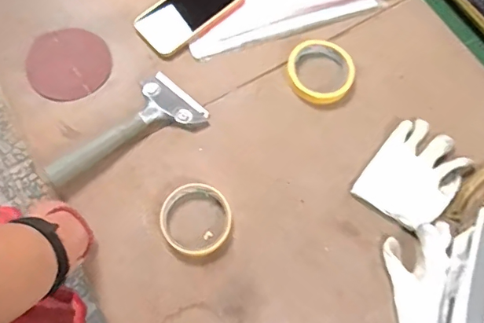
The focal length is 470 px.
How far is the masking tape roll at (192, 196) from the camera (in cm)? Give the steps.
Edges: (196, 182), (196, 261)
Actual size ~ 9.6 cm
Apparent size = 261 - 182 = 79 px
Depth = focal length * actual size / apparent size = 470 * 9.6 / 79 = 57.1 cm
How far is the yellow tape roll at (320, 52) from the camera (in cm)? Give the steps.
Edges: (286, 73), (356, 73)
Actual size ~ 9.8 cm
Apparent size = 356 - 286 = 70 px
Depth = focal length * actual size / apparent size = 470 * 9.8 / 70 = 65.8 cm
